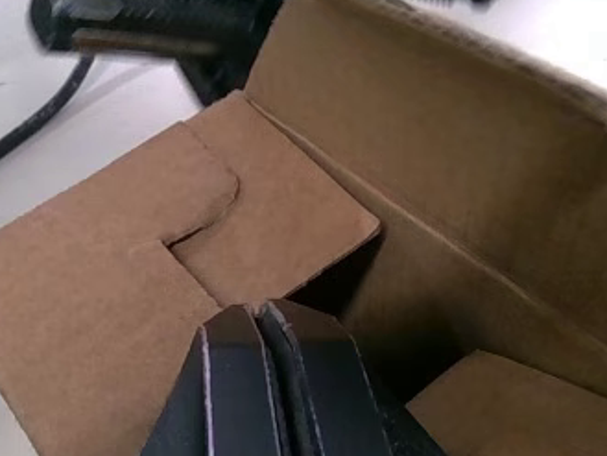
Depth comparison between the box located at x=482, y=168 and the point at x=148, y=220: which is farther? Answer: The point at x=148, y=220
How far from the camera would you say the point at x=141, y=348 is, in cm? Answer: Around 10.5 cm
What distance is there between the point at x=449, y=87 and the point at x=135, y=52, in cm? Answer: Around 8.5 cm
